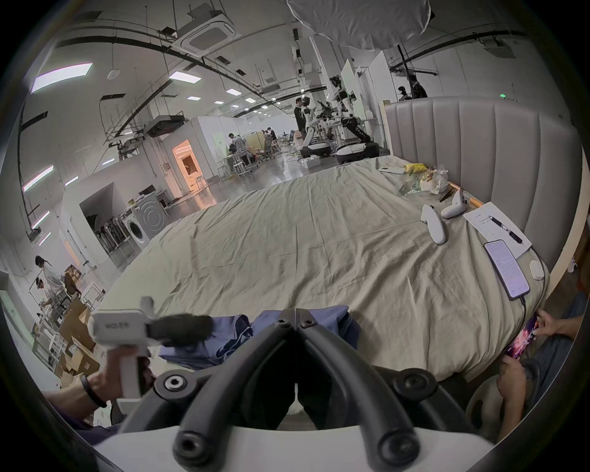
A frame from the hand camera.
Of the surface at (275, 234) and the surface at (201, 116), which one is farther from the camera?
Answer:
surface at (201, 116)
depth of the surface at (276, 131) relative to the surface at (313, 152), how much more
In m, please. Digits only.
Answer:
2.60
Not the pixel distance, the real one: how far is the surface at (277, 113) from the surface at (246, 99)? In m, please. Digits only.
Answer:
1.61
how far apart the surface at (201, 116) and the surface at (313, 152)
In m, please. Digits only.
Answer:
5.51
